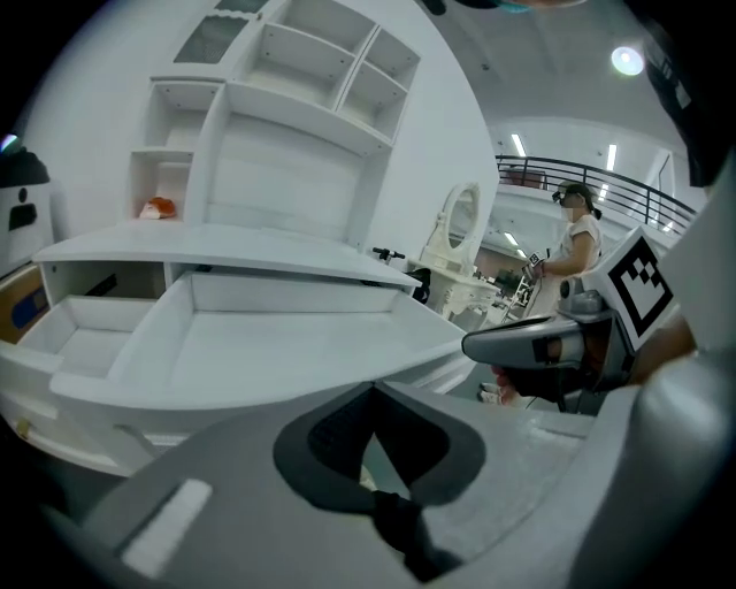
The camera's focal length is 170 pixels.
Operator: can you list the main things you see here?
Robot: white desk with shelves, open drawers, oval mirror, a person, black railing, gripper
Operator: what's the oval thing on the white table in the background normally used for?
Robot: looking at your reflection
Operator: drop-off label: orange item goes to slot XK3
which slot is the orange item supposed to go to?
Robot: slot XK3
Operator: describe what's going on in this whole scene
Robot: a gripper is in front of a white desk with open drawers and mostly empty shelves above it. in the background there's a white vanity with an oval mirror and a person in light clothes wearing a dark cap. behind them is an upper level with a black railing and bright ceiling lights.
Operator: Depth reading at pixel x=382, y=265? Measure in inches.
Robot: 24.1 in
Operator: please estimate depth for the wide drawer at x=265, y=345
Measure in inches.
Robot: 10.3 in
Operator: From the viewpoint of this shot, is pixel x=437, y=205 under 100 in away?
Robot: yes
Operator: Estimate the camera's range to pixel x=523, y=257. Measure in inches.
Robot: 200.9 in
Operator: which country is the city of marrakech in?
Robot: morocco
